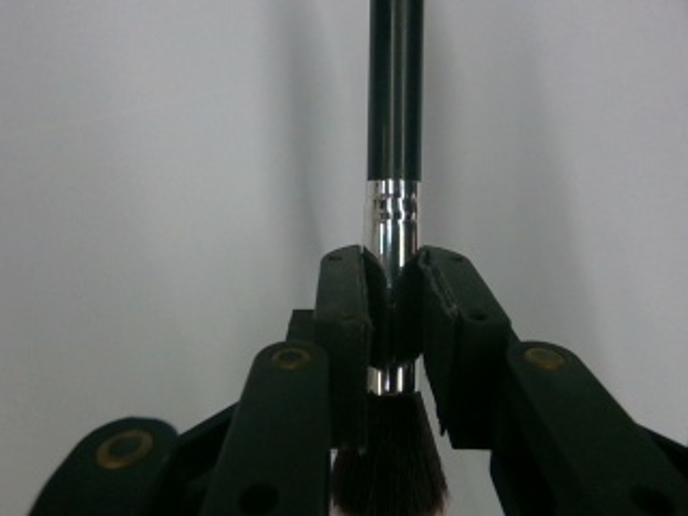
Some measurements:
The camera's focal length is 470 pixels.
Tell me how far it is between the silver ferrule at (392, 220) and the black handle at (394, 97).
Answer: 22 mm
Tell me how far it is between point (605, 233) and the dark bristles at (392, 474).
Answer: 119 mm
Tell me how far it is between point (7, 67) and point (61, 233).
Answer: 52 mm
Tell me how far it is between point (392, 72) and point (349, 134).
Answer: 67 mm
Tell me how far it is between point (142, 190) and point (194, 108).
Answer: 30 mm
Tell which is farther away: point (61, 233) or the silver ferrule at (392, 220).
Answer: Point (61, 233)
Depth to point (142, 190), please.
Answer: 145 mm
